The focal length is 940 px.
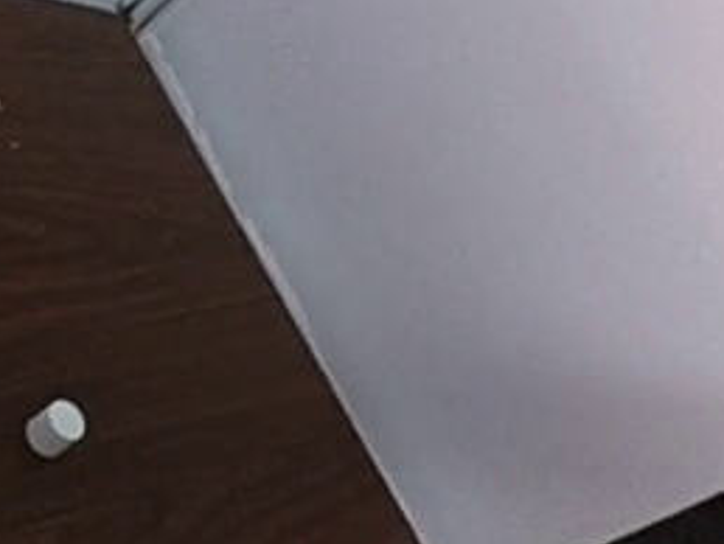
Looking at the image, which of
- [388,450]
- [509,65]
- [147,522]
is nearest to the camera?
[147,522]

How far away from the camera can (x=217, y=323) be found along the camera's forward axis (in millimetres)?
675

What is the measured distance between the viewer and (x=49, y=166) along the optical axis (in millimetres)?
618

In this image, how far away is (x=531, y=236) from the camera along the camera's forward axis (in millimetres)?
742

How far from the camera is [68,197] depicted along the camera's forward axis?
24.23 inches

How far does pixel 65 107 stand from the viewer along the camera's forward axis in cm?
67.4

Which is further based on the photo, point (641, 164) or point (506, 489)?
point (506, 489)

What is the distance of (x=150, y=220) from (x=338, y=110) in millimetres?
213

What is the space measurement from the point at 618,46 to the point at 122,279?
1.351 feet

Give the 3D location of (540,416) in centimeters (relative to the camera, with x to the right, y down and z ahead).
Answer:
(14.3, 11.5, 74.4)

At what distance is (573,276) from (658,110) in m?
0.14

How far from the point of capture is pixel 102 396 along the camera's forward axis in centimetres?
53.6

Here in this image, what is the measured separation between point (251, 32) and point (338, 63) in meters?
0.10

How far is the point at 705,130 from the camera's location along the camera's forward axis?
67.9 cm

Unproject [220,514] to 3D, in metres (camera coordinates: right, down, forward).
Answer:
(-0.086, 0.148, 0.560)

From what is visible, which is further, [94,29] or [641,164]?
[94,29]

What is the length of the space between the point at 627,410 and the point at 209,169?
0.40 meters

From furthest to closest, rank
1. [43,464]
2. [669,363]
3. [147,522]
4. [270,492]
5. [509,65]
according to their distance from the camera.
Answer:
1. [509,65]
2. [669,363]
3. [270,492]
4. [147,522]
5. [43,464]

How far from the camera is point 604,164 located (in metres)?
0.71

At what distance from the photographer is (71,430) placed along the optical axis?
47.4 cm

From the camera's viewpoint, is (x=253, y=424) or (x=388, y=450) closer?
(x=253, y=424)

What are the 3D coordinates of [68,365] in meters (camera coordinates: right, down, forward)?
(-0.169, 0.054, 0.526)

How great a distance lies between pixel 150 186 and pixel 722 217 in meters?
0.43
